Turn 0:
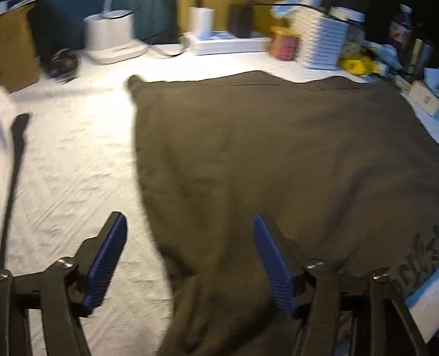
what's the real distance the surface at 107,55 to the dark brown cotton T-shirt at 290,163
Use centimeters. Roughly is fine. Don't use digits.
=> Thirty-four centimetres.
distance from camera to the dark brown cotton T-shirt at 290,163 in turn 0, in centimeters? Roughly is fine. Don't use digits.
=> Twenty-four centimetres.
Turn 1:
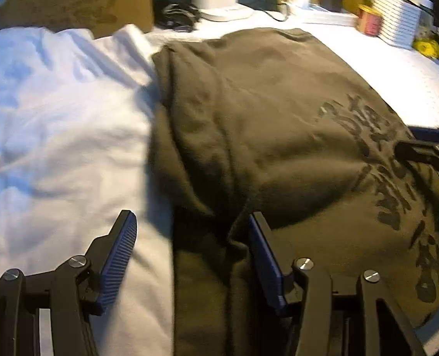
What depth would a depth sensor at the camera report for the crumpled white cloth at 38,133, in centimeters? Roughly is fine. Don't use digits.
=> Fourteen centimetres.
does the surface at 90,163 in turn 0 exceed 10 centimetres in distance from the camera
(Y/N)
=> Y.
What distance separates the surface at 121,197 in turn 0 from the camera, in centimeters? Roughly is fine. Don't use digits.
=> Nineteen centimetres.
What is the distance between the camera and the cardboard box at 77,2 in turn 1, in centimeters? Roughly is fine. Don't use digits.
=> Nineteen centimetres.
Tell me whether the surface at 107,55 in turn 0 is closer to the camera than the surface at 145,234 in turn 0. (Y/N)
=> N.
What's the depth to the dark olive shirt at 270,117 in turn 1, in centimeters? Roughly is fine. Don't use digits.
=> Eighteen centimetres.
